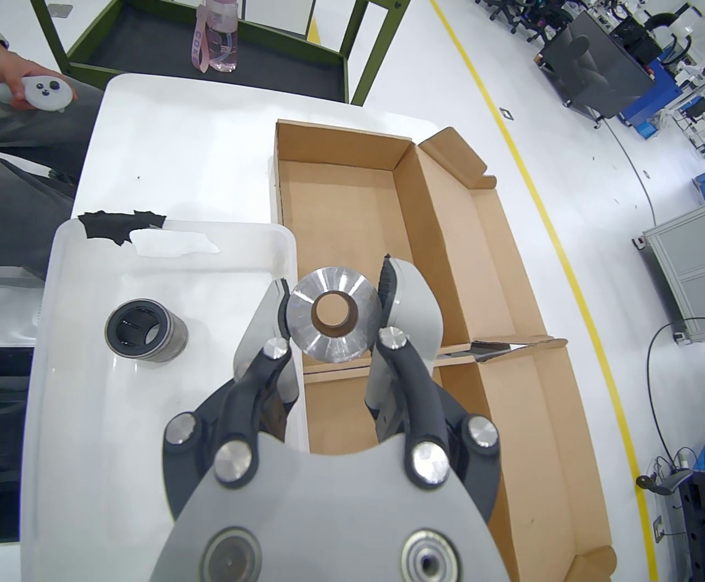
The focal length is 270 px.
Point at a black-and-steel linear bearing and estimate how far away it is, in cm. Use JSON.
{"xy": [146, 331], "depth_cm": 25.9}
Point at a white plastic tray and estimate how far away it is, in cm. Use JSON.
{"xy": [182, 235], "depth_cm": 24.7}
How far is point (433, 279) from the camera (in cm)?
37.6
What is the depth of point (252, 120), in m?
0.420
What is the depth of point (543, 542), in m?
0.287
